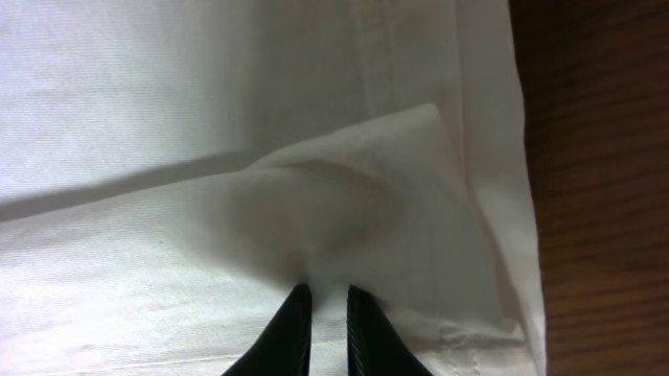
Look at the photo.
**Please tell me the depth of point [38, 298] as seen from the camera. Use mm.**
103 mm

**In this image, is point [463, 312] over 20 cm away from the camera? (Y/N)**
N

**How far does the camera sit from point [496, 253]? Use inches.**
3.3 in

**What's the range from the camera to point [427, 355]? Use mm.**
98 mm

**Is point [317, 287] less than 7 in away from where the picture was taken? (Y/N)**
Y

